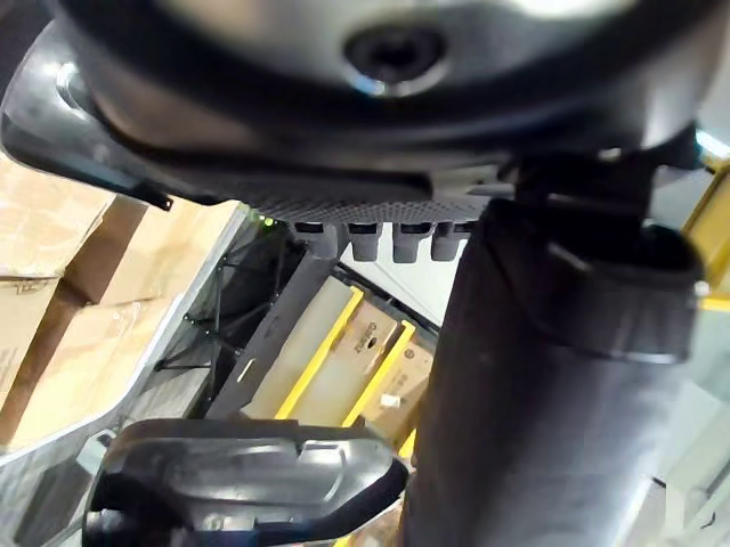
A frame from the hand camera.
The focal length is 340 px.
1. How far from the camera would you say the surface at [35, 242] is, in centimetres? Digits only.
34.0
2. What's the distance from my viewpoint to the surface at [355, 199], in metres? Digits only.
0.066
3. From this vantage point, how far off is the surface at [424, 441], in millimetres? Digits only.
72
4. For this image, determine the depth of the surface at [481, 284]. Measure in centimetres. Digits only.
5.5
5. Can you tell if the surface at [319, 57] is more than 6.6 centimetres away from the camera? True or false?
False
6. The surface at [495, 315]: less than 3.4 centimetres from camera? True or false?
False
